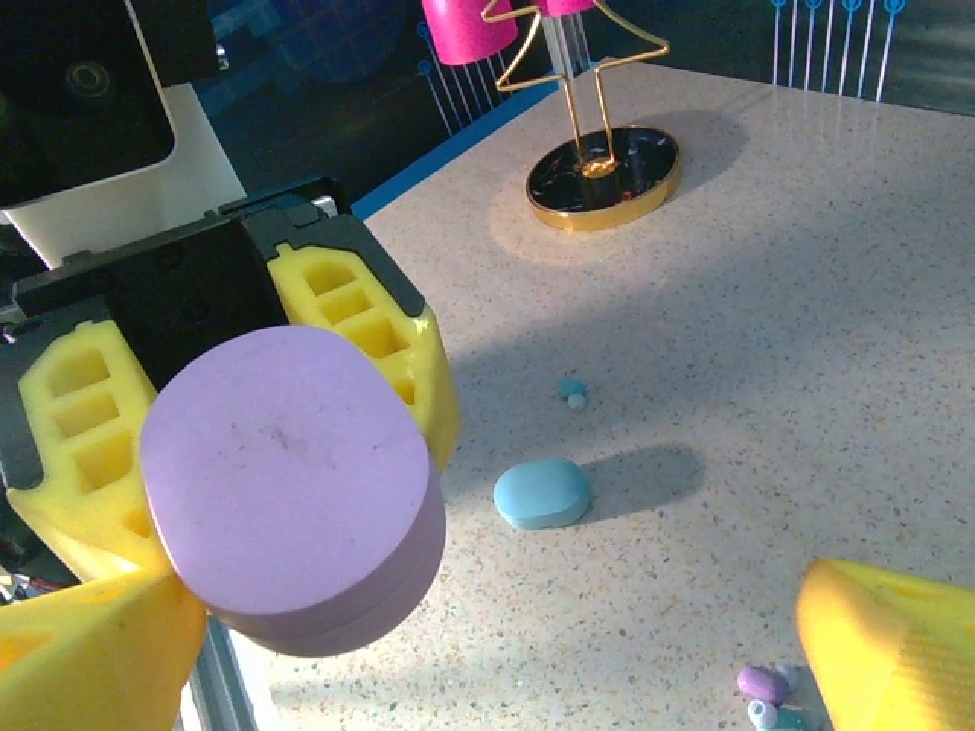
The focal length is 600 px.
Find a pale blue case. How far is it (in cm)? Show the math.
Pixel: (541, 494)
Opposite edges: (492, 497), (589, 490)
Size in pixels = sqrt((589 - 492)^2 + (497 - 490)^2) = 97 px
Real size: about 6.1 cm
Depth = focal length * real size / size in pixels = 600 * 6.1 / 97 = 37.7 cm
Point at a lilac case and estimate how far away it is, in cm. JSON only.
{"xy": [291, 474], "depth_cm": 9.0}
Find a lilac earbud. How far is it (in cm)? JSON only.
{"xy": [760, 683], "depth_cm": 27.6}
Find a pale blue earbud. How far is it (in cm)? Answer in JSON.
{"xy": [572, 390], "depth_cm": 43.3}
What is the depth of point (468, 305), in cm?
55.5
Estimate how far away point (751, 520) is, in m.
0.342
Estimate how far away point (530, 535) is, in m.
0.381
